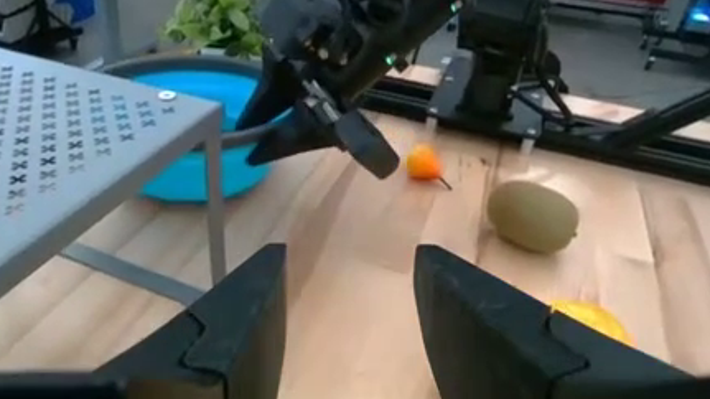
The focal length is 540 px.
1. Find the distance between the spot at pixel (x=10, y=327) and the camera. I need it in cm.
~33.1 centimetres
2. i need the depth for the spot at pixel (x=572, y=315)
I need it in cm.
~33.0 centimetres
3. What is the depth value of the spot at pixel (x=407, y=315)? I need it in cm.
~38.5 centimetres
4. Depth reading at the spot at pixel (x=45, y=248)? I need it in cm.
~18.5 centimetres
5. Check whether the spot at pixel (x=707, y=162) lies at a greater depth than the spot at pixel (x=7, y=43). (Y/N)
N
